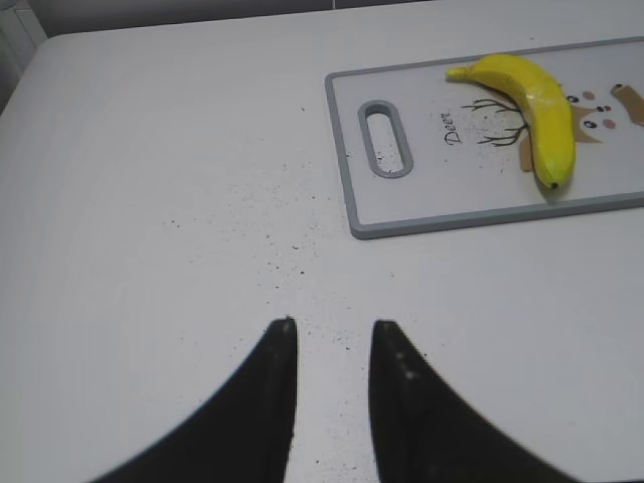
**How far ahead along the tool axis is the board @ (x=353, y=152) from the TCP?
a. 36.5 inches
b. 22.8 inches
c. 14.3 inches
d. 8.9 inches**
c.

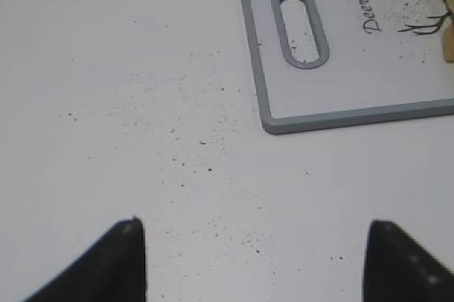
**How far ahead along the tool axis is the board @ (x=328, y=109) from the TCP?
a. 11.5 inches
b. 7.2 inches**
a.

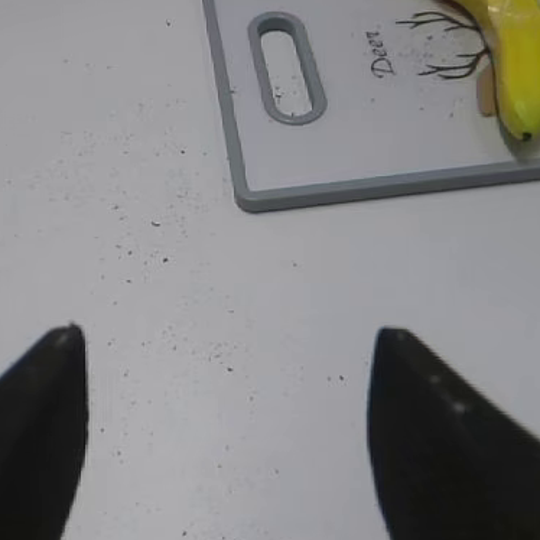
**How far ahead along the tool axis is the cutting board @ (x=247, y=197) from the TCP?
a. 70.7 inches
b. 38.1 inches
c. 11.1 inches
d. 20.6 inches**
c.

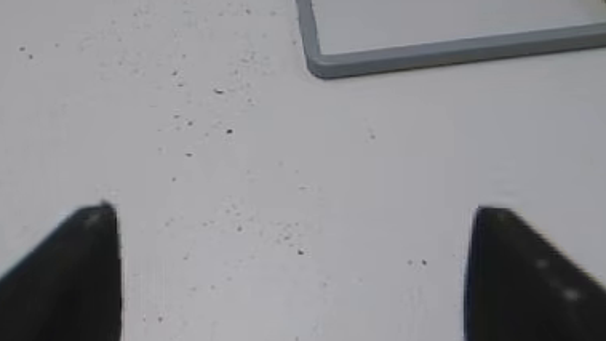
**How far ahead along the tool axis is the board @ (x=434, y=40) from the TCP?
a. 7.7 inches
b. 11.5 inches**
b.

